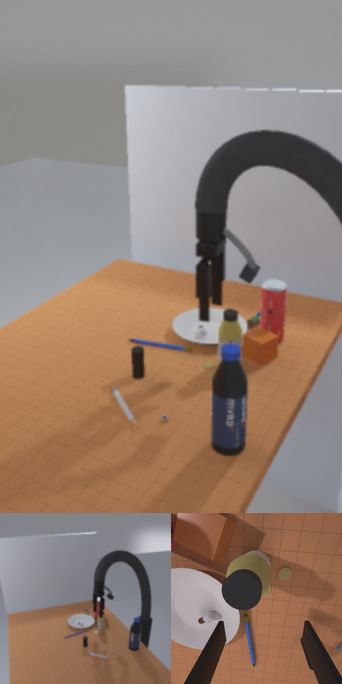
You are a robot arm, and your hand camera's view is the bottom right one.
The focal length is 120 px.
1. Tell which is farther away: the pen at <249, 639> or the cube at <204, 533>.
the pen
2. Say the depth of the bulb at <207, 617>. Round it.
23 cm
3. Can you tell how far the bottle at <246, 581> is from the camera? Round it.
9 cm
4. How far is the bottle at <246, 581> to the cube at <204, 533>? Round it.
10 cm
